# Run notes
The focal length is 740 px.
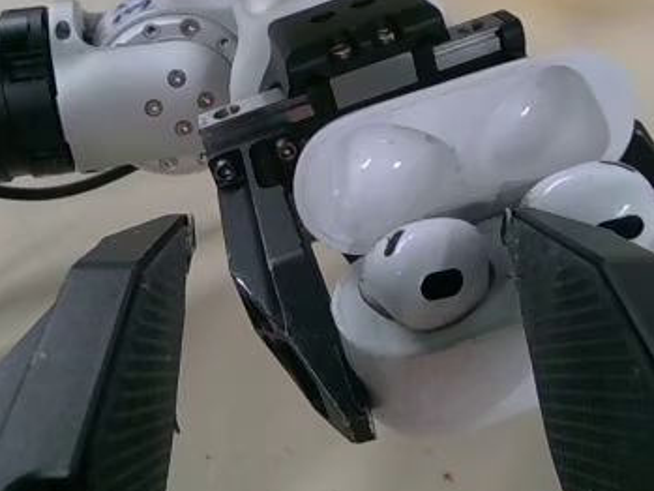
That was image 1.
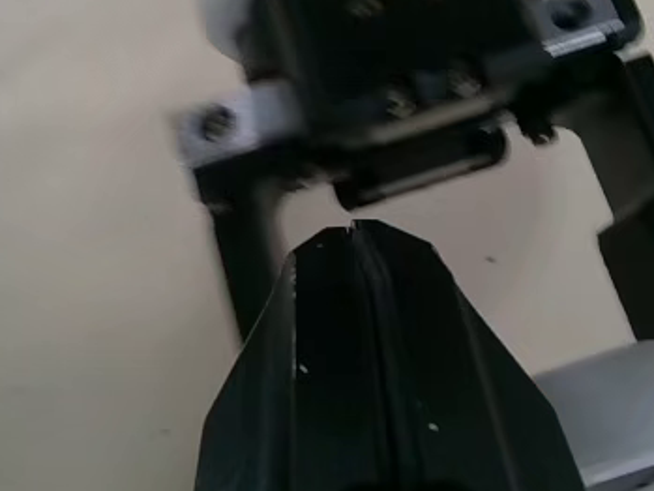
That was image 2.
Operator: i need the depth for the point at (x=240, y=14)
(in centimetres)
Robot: Approximately 12 centimeters.
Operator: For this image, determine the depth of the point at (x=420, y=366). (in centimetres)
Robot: Approximately 7 centimeters.
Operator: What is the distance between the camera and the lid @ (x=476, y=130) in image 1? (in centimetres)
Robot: Approximately 12 centimeters.
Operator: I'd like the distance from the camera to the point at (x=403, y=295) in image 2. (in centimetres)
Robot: Approximately 8 centimeters.
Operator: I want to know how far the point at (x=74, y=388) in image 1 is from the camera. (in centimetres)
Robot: Approximately 6 centimeters.
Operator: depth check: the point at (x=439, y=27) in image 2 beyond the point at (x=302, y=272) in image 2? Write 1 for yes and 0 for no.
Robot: 1
